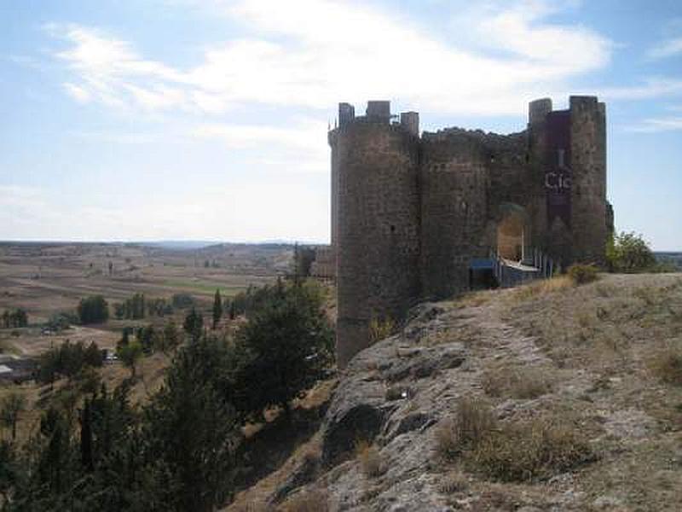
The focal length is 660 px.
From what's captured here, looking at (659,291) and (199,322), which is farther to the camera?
(199,322)

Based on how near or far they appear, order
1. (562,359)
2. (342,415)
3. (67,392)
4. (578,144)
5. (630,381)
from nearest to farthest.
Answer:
(630,381) < (562,359) < (342,415) < (578,144) < (67,392)

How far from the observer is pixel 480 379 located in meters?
9.71

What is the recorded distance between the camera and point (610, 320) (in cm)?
1117

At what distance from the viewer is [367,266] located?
63.8ft

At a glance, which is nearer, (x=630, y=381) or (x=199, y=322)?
(x=630, y=381)

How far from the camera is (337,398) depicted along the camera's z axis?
508 inches

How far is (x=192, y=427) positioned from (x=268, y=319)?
10.5m

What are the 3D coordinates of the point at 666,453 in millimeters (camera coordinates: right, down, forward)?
(3034, 1841, 6141)

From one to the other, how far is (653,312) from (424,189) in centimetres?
973

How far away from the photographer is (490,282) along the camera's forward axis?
1973 cm

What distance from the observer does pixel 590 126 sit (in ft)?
62.6

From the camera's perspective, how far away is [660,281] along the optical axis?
1383cm

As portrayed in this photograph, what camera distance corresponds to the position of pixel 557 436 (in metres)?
6.79

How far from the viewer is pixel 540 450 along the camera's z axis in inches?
264

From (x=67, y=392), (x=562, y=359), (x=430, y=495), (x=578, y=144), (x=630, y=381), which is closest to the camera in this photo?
(x=430, y=495)

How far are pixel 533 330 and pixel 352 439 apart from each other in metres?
3.79

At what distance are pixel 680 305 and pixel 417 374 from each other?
4.61m

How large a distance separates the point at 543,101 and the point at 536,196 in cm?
281

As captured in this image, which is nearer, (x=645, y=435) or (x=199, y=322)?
(x=645, y=435)

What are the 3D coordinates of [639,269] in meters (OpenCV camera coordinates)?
(9.14, 0.40, 20.12)

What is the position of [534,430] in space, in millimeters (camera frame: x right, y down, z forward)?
(2075, 1874, 7074)

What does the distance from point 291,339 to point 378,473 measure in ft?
49.0
